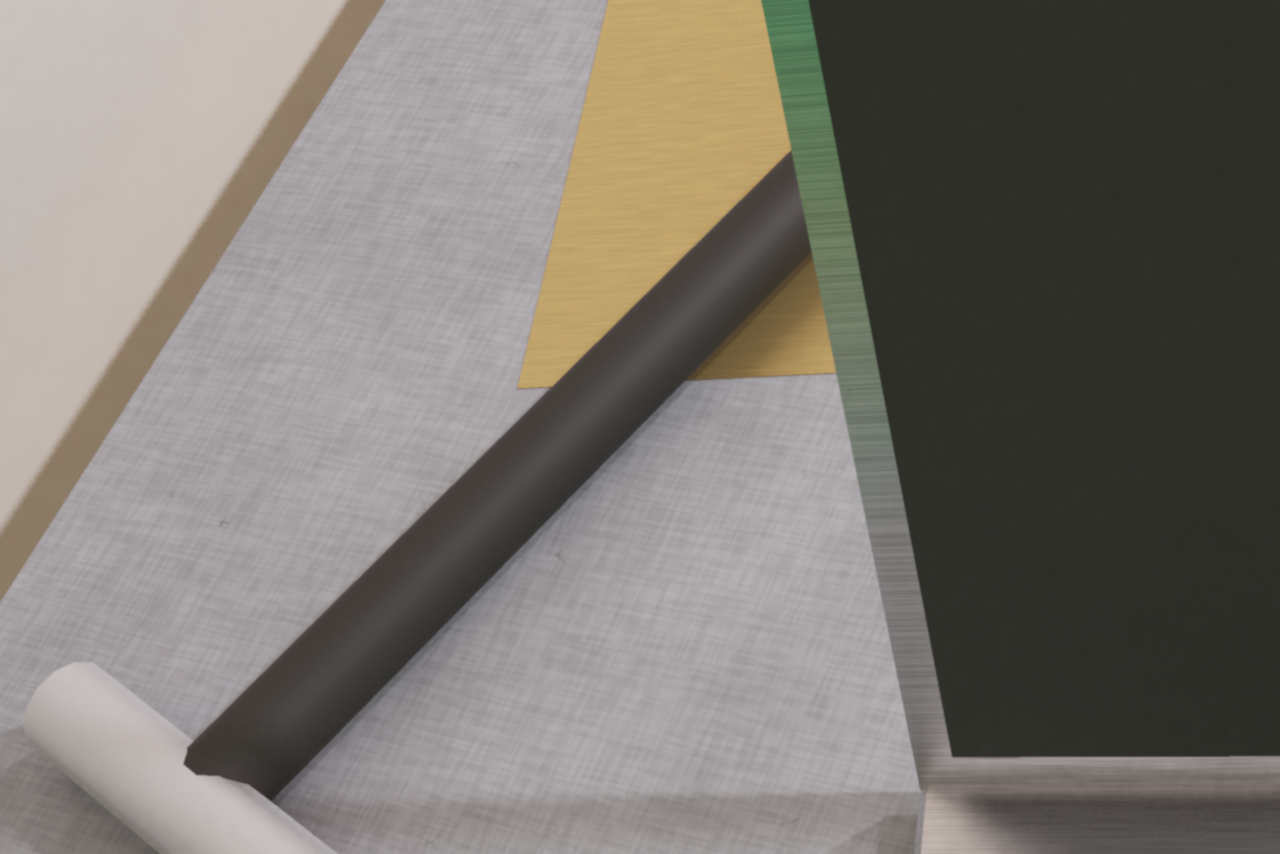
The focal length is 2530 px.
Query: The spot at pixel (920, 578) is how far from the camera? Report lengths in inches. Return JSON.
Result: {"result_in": 21.5}
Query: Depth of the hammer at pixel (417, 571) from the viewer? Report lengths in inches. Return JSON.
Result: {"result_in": 25.5}
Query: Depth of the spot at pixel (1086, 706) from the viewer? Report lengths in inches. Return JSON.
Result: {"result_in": 22.0}
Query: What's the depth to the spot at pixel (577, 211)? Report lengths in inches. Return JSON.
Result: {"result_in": 29.6}
